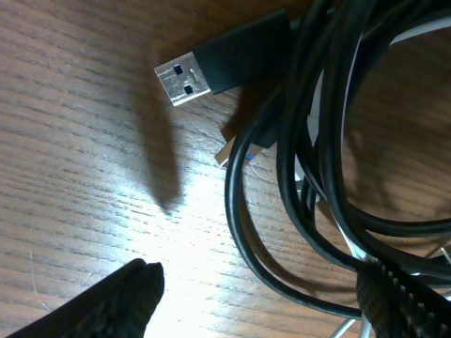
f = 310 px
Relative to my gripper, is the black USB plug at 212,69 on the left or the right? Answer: left
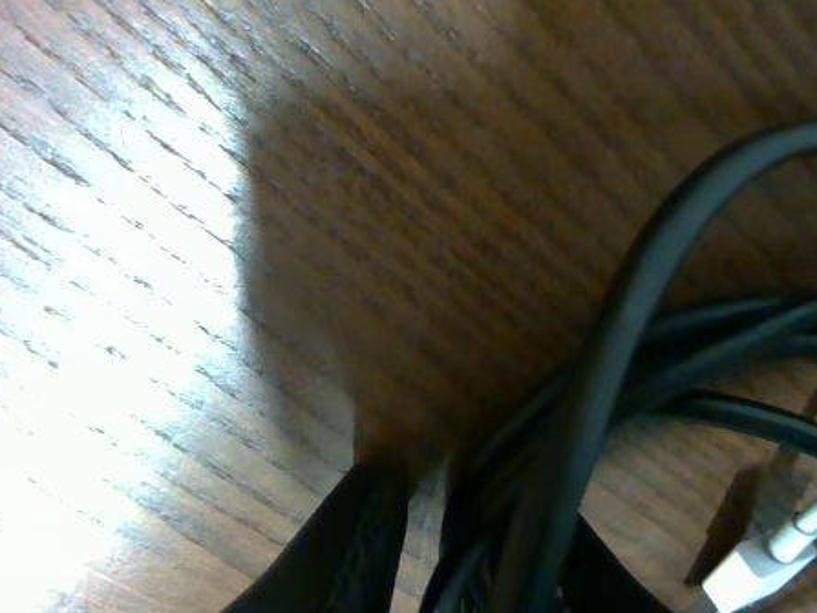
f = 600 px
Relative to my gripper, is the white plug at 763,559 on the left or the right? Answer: right
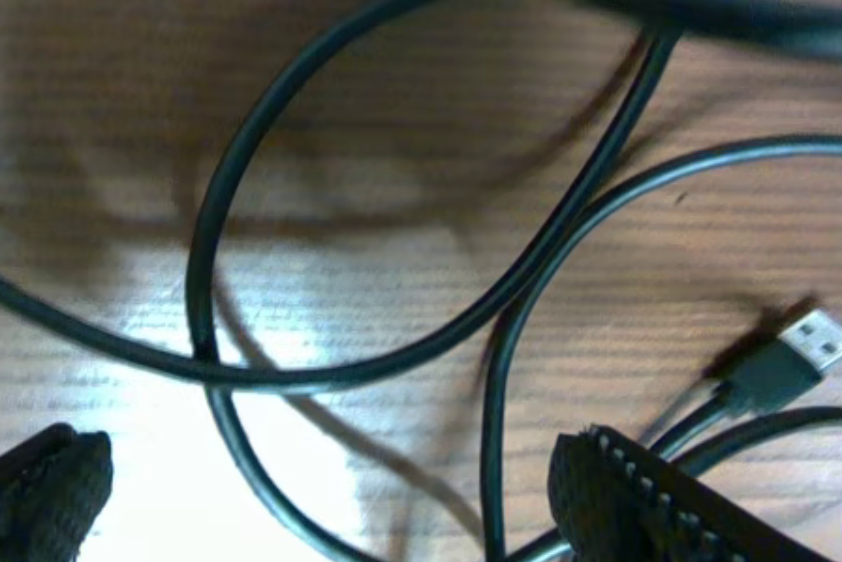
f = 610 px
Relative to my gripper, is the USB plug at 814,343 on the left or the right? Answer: right
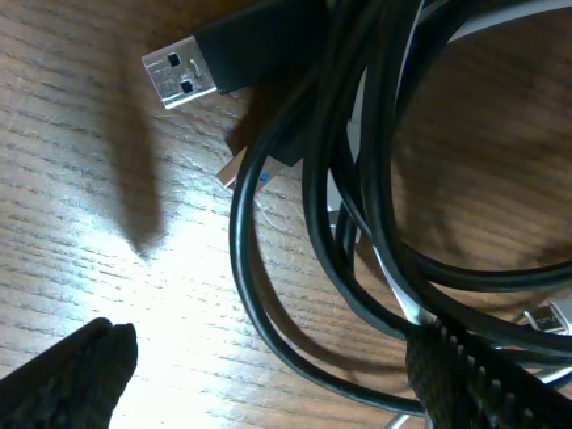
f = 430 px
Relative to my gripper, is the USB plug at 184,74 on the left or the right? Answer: left
